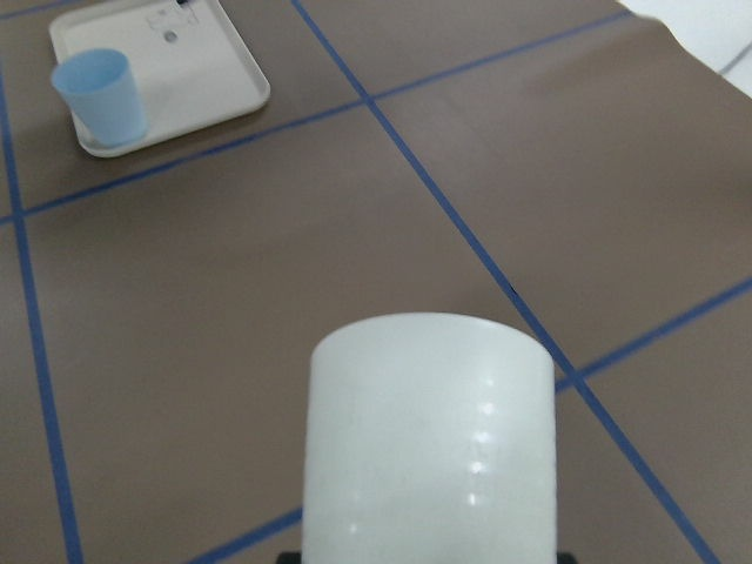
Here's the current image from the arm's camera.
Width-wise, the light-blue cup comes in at 6.7 centimeters.
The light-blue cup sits 58.8 centimeters from the camera.
